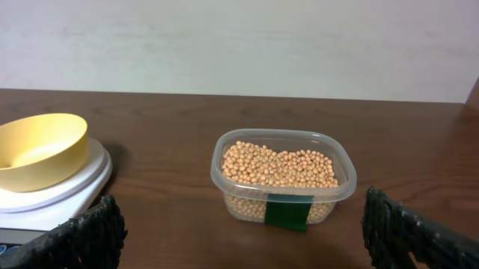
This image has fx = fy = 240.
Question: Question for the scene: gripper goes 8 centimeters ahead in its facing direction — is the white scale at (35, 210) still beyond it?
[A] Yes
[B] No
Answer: [A]

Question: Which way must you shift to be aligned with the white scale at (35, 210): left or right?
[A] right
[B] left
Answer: [B]

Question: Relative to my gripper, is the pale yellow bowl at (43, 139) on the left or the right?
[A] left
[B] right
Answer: [A]

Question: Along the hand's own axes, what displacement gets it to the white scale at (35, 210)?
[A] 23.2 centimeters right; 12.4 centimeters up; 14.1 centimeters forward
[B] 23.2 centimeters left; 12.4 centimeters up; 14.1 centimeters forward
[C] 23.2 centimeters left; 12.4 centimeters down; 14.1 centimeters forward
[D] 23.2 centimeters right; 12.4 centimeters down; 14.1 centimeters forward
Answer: [C]

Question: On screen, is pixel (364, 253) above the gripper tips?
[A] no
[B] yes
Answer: [A]

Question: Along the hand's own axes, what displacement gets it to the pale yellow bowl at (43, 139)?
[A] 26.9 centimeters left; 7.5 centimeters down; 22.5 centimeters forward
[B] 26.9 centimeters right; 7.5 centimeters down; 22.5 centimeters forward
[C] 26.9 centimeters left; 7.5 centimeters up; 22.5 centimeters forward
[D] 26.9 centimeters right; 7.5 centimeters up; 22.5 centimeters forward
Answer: [A]

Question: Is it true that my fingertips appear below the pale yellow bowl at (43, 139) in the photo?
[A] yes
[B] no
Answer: [A]

